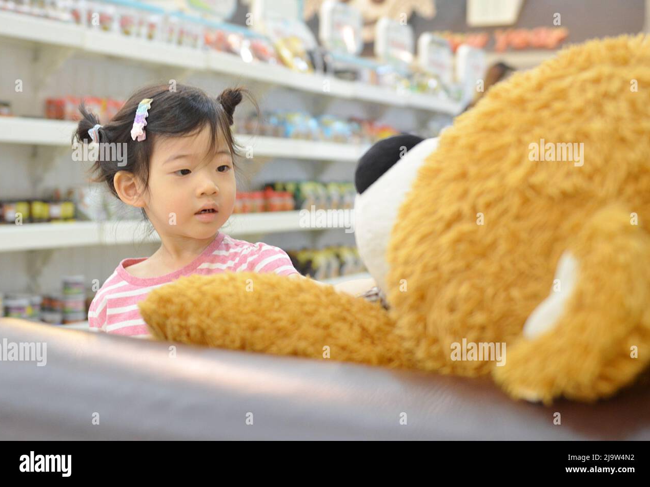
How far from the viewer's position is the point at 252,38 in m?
4.20

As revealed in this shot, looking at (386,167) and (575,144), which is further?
(386,167)

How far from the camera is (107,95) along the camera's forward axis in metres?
3.67

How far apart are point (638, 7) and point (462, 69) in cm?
302

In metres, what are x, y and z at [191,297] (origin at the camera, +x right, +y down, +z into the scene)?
(-0.15, 0.06, 0.78)

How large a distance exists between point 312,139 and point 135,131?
3178 millimetres

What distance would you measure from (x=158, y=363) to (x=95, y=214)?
2.61 m

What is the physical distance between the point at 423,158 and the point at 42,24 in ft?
8.24

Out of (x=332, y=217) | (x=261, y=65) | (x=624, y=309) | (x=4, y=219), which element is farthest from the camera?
(x=332, y=217)

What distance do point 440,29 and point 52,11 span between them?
740cm

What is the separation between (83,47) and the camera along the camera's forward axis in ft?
9.87

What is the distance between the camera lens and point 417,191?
2.36 ft

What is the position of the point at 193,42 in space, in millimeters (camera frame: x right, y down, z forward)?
(-672, -1026, 3635)

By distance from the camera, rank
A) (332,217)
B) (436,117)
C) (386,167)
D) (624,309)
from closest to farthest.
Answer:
1. (624,309)
2. (386,167)
3. (332,217)
4. (436,117)

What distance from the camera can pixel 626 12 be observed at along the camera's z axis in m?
8.61

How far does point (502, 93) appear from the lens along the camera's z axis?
706mm

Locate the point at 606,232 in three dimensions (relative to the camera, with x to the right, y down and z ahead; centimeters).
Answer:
(21, -1, 52)

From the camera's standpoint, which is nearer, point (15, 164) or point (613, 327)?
point (613, 327)

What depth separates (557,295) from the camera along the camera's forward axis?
55cm

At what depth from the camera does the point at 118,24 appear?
3.24m

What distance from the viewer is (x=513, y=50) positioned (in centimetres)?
913

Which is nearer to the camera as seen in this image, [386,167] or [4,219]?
[386,167]

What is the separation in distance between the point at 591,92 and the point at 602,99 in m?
0.01
